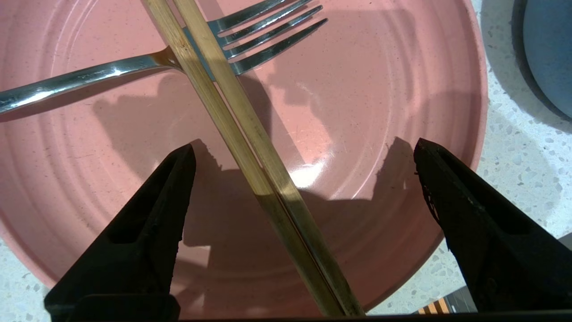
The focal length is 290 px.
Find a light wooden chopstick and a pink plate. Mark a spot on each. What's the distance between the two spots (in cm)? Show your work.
Light wooden chopstick: at (280, 200), depth: about 9.4 cm
Pink plate: at (376, 85), depth: about 14.6 cm
Gap in the image plane: about 7.0 cm
Depth gap = 14.6 - 9.4 = 5.2 cm
Straight-line distance = sqrt(gap in the image plane^2 + depth gap^2) = sqrt(7.0^2 + 5.2^2) = 8.7 cm
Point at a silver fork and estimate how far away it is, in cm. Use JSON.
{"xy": [24, 95], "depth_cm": 11.5}
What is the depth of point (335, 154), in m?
0.144
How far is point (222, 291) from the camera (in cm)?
12.9
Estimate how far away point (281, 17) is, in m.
0.142
